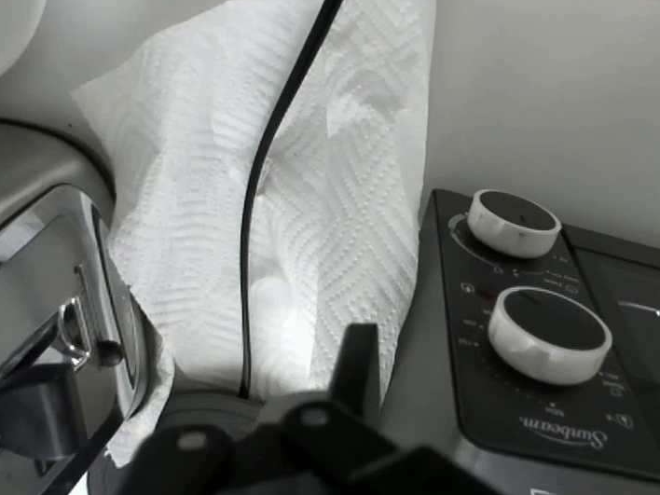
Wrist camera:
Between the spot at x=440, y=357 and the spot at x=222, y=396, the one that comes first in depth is the spot at x=440, y=357.
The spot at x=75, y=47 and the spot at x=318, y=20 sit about 122 mm from each other.
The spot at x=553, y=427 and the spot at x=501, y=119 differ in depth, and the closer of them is the spot at x=553, y=427.
